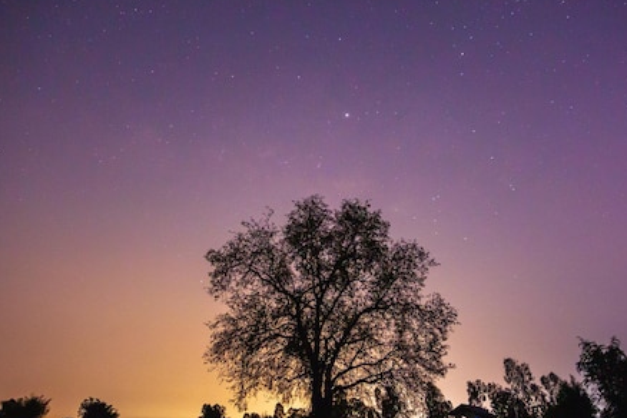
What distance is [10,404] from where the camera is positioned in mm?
64309

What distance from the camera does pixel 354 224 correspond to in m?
32.4

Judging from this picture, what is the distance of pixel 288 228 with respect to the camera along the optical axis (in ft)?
107

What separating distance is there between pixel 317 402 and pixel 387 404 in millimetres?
4893

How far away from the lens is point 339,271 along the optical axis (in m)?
31.6

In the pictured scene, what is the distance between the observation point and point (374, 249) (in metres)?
31.9

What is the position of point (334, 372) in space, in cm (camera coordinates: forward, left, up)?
(3068, -150, -1152)

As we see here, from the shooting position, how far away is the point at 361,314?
3097cm

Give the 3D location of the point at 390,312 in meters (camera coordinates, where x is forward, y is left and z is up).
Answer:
(30.71, -5.43, -7.43)

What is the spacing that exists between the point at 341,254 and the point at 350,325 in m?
5.02

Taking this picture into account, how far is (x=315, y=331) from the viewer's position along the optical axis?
30639 millimetres

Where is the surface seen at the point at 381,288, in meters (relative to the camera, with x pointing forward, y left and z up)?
(31.08, -4.89, -5.80)

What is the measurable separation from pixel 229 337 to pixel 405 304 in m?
12.3

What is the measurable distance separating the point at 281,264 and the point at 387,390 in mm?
11232

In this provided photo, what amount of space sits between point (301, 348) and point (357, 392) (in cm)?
498

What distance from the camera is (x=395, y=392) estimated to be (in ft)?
97.6

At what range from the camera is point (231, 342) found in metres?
29.8
